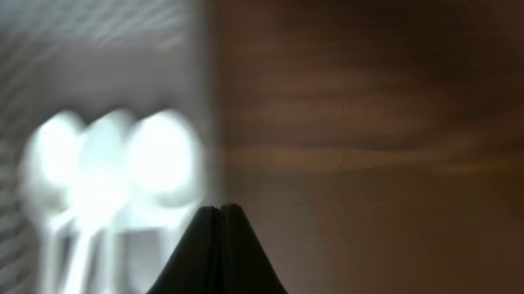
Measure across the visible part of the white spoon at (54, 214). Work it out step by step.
Actual size ≈ 2.9 cm
Endpoints: (26, 210), (72, 217)
Size in pixels = √((72 - 26)² + (217 - 210)²) = 47 px
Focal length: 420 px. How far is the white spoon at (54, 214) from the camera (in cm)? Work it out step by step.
Depth = focal length × actual size / size in pixels = 420 × 2.9 / 47 = 25.9 cm
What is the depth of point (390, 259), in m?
0.246
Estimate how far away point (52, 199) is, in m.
0.256
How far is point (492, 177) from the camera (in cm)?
24.5
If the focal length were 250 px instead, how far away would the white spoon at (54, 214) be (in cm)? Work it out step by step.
Depth = focal length × actual size / size in pixels = 250 × 2.9 / 47 = 15.4 cm
